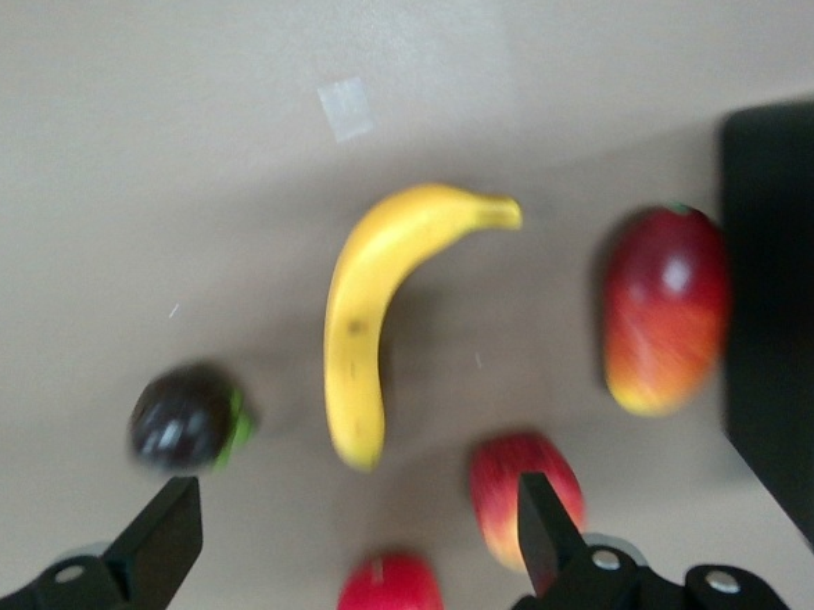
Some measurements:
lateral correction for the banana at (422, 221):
right
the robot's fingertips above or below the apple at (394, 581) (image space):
above
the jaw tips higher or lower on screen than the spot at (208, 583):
higher
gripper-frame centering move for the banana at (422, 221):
right 2 centimeters, then up 8 centimeters
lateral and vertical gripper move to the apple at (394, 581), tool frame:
right 1 centimeter, then down 15 centimeters
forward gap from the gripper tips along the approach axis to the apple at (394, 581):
18 centimeters
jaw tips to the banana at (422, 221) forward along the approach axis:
13 centimeters
